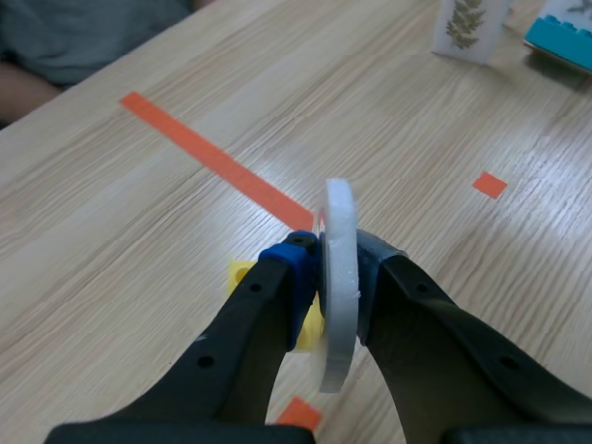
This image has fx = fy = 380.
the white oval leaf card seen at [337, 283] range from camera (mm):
100
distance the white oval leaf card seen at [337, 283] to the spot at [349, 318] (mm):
10
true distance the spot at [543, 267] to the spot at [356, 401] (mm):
151
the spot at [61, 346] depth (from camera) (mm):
248
